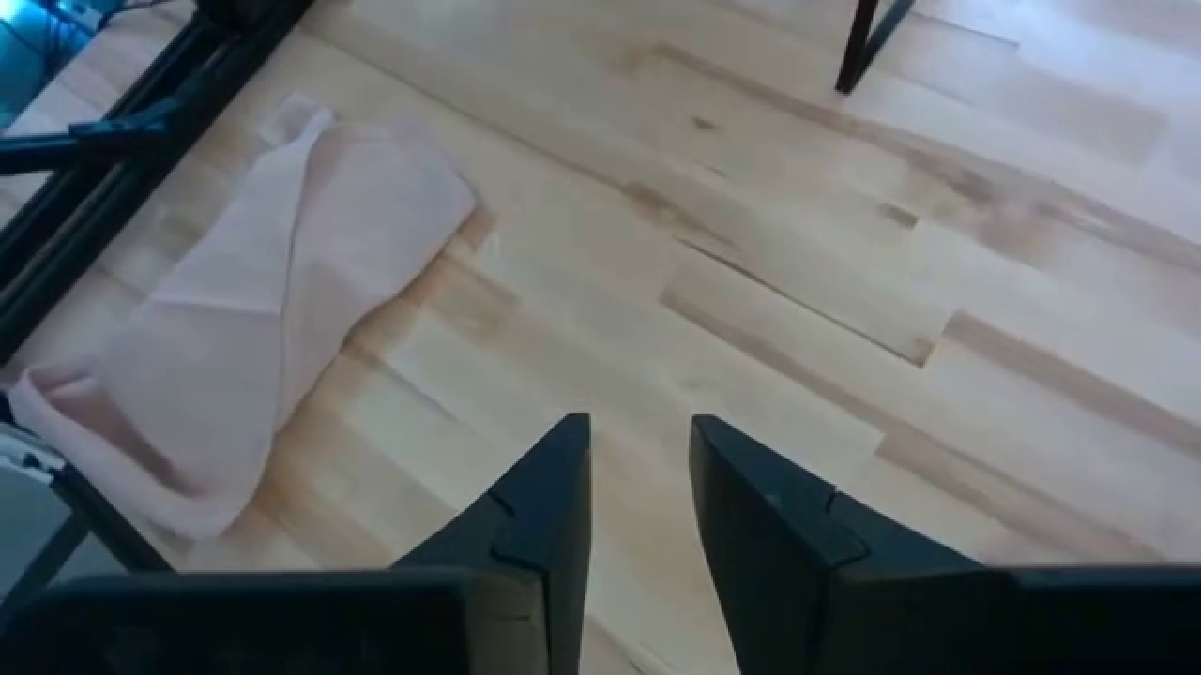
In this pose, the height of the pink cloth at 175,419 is 7.6 cm.
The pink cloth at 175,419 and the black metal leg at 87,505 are 11.9 cm apart.
